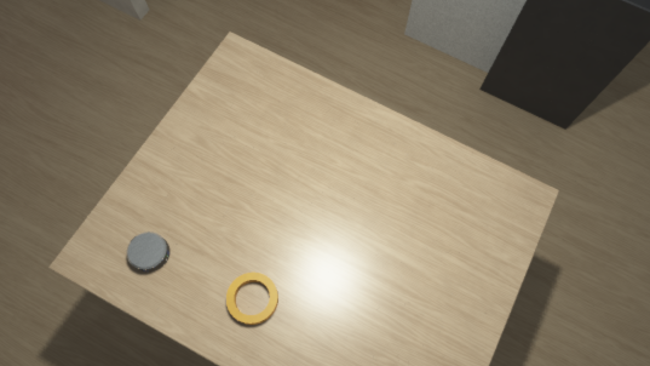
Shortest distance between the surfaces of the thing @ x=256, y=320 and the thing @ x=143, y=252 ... 16 cm
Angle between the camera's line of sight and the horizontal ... 67 deg
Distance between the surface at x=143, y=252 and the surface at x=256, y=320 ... 29 cm
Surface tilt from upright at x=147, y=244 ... 90 deg
